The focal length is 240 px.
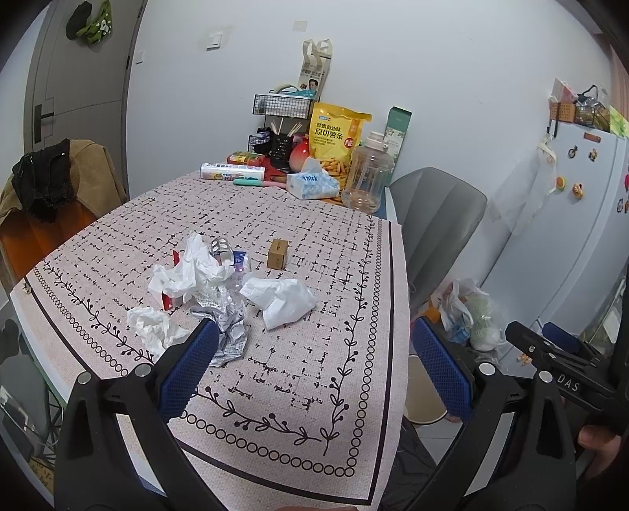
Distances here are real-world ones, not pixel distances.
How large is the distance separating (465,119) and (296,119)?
76.5 cm

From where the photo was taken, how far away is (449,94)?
2.551 feet

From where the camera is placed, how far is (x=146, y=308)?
211 millimetres

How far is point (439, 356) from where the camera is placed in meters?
0.084

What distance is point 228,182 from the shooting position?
26.56 inches

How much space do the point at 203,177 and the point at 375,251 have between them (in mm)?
544

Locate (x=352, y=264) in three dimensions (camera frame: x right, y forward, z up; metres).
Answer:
(0.072, 0.454, -0.024)

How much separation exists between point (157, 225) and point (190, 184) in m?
0.253

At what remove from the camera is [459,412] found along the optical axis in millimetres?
61

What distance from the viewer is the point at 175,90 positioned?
41.28 inches

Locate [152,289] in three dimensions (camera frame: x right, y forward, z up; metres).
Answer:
(-0.226, 0.282, -0.053)

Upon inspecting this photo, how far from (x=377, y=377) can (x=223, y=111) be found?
4.412 feet

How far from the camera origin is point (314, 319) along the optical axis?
325 mm

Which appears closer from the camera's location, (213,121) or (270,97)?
(270,97)

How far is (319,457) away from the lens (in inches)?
6.73

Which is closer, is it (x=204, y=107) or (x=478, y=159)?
(x=478, y=159)

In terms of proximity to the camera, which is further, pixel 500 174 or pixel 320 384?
pixel 500 174

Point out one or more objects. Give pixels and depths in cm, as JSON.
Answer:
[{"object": "small brown box", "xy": [277, 254], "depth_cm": 38.0}, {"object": "crushed wrapper", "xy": [228, 334], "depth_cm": 23.7}, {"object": "counter", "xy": [299, 393], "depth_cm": 23.0}]
